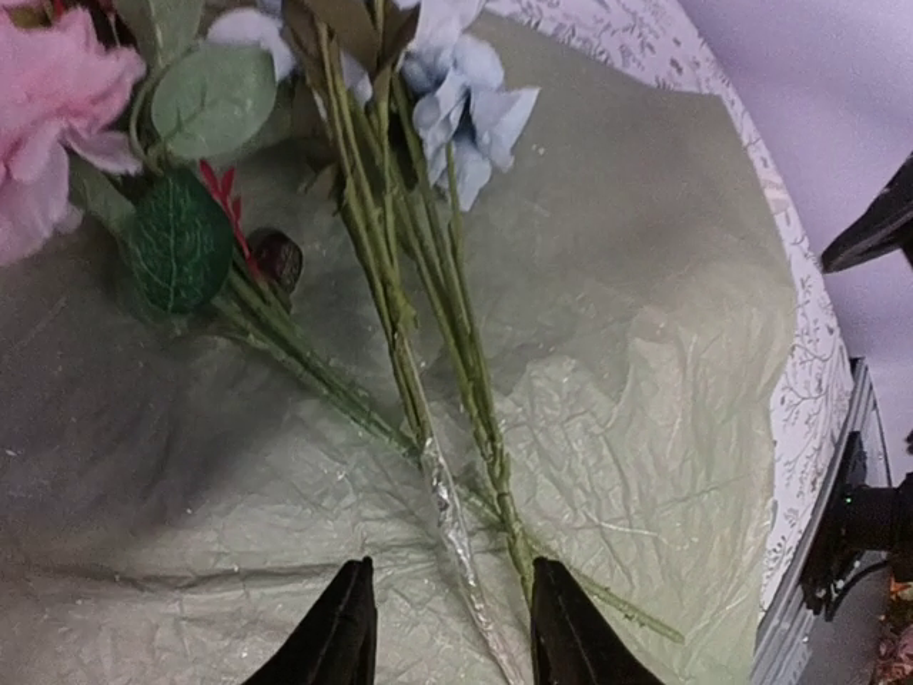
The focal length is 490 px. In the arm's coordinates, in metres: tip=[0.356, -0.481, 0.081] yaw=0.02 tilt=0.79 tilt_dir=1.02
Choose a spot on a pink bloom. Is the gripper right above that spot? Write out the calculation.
Pink bloom: at (64, 86)
Going straight down, the gripper lands at: (353, 524)
Error right in the image: about -0.100 m
Error up in the image: about 0.108 m
Image right, in the arm's axes = (cos(yaw), sin(yaw)) = (cos(0.02), sin(0.02)) = (1.000, 0.020)
Image up, in the arm's axes = (-sin(yaw), cos(yaw)) = (-0.020, 1.000)
Move = error right * image right + error up * image up = -0.100 * (1.000, 0.020) + 0.108 * (-0.020, 1.000) = (-0.102, 0.106) m
New position = tip + move = (0.356, -0.481) + (-0.102, 0.106) = (0.254, -0.375) m
Distance to move = sqrt((-0.102)^2 + 0.106^2) = 0.147 m
Lined up (within 0.02 m)? 0.147 >= 0.02, so no
